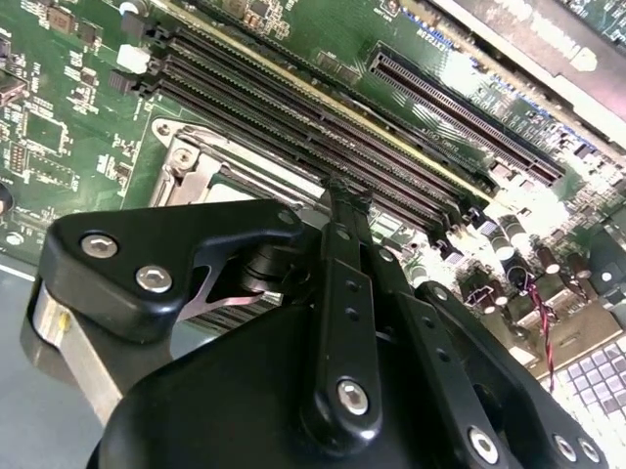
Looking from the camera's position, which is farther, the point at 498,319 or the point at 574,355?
the point at 498,319

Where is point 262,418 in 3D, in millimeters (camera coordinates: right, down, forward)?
(-8, 29, 60)

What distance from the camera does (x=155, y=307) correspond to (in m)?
0.068

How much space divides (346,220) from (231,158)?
62 mm

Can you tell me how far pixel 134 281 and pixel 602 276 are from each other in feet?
0.676

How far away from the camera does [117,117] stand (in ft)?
0.521

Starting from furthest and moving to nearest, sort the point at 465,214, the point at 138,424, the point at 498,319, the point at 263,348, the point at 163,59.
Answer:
the point at 498,319
the point at 465,214
the point at 163,59
the point at 263,348
the point at 138,424

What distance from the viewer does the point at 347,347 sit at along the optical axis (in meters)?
0.072

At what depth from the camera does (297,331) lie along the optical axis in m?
0.080

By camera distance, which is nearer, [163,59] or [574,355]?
[163,59]

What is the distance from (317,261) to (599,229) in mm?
152

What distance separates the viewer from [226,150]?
0.534ft

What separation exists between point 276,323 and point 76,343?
0.037 metres

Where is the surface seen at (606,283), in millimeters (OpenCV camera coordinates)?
(139, 24, 181)

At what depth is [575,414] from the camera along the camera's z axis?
171mm

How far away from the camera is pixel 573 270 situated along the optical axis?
184 millimetres

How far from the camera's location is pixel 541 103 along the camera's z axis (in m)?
0.075

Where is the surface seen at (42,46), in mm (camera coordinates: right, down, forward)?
(-100, -69, 143)

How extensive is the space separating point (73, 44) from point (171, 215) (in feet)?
0.329

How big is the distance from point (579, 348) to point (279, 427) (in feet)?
0.584

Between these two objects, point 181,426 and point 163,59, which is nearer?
point 181,426

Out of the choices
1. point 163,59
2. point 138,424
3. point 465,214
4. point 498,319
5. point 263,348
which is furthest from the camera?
point 498,319

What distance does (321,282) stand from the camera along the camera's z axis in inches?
3.60
